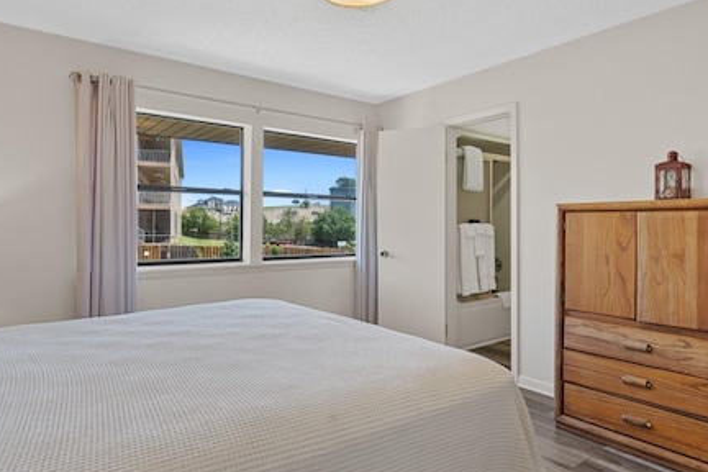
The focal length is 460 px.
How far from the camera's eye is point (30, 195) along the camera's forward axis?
2987mm

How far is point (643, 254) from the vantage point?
249 cm

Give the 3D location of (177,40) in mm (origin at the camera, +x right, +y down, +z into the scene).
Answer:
(-1222, -1355, 3160)

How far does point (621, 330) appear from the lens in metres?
2.57

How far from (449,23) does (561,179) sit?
1.32m

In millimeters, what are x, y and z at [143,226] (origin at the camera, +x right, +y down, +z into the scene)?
(-1627, -72, 3539)

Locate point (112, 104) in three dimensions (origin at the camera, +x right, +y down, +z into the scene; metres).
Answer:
(-1.68, -0.92, 3.17)

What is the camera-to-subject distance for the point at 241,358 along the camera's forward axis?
1768mm

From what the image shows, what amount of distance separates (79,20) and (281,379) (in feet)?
8.84

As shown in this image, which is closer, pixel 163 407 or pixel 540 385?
pixel 163 407

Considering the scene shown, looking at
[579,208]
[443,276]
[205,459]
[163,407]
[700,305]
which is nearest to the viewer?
[205,459]

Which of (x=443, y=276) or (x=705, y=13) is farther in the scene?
(x=443, y=276)

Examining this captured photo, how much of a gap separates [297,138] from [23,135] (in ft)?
7.14

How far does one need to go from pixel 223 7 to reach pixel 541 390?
3342mm

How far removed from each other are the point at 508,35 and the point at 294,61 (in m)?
1.57

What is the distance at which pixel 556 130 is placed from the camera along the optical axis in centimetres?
331

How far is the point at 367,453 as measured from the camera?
128 cm

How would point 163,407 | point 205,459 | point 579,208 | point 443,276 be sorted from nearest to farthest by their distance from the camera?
point 205,459 < point 163,407 < point 579,208 < point 443,276

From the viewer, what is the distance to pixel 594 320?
8.84 feet

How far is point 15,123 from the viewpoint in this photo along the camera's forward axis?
115 inches

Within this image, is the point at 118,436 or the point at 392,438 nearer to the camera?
the point at 118,436

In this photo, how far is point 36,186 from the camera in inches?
118

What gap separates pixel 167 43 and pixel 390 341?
8.60 ft
